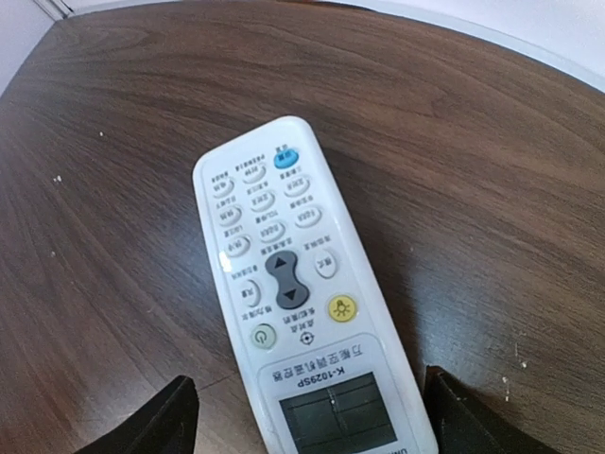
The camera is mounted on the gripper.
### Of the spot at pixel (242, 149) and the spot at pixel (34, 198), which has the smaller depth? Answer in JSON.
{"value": "spot at pixel (242, 149)"}

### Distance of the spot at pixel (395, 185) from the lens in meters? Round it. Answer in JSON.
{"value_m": 0.12}

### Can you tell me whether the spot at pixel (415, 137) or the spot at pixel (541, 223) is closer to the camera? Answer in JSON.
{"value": "spot at pixel (541, 223)"}

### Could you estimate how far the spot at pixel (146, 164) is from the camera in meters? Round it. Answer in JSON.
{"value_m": 0.16}

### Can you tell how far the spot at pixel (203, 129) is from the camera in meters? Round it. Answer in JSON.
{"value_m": 0.15}

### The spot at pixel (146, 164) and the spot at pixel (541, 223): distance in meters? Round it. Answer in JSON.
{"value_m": 0.19}

